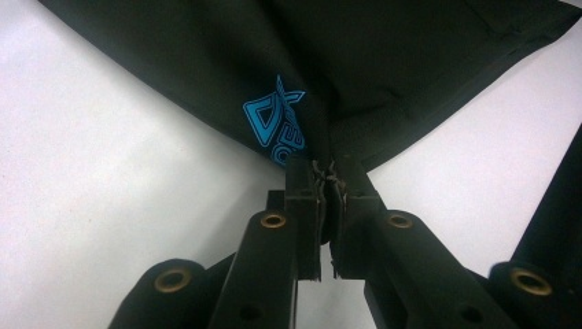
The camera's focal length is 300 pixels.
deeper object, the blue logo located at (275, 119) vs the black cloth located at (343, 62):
black cloth
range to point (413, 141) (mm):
134
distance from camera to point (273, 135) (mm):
112
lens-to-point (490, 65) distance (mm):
150
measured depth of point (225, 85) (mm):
125
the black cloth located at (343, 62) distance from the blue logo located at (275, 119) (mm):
51
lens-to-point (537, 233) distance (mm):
130
